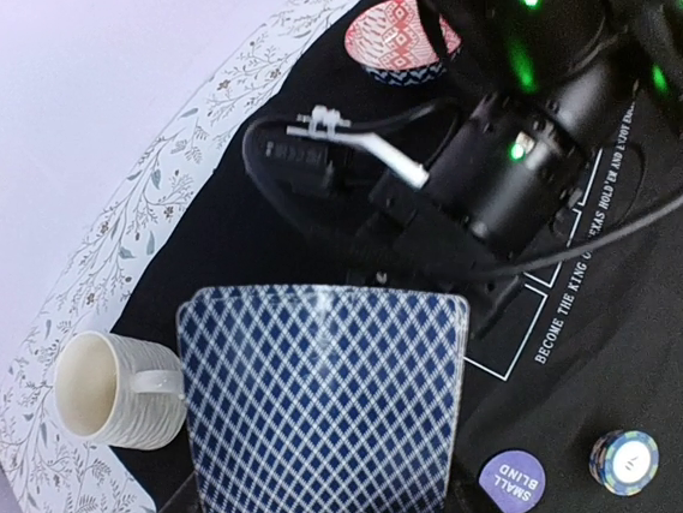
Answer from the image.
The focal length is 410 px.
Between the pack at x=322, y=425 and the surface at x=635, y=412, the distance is 0.274 m.
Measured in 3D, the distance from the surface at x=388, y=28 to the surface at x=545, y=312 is 0.322 m.
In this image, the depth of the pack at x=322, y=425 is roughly 0.070 m.
